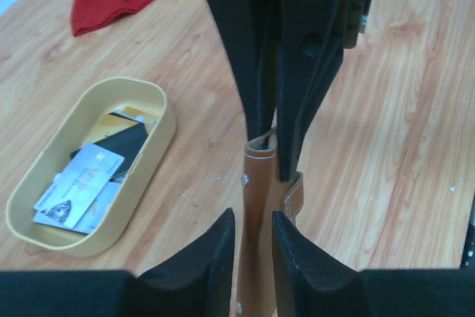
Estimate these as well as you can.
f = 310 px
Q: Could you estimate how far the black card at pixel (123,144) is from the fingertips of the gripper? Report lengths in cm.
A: 23.9 cm.
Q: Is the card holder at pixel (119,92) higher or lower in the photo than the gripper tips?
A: Higher.
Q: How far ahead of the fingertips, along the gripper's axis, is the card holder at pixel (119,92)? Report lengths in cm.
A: 21.9 cm.
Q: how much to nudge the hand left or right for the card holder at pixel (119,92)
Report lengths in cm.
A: 16.0 cm to the left.
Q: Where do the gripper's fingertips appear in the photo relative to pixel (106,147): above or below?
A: Below.
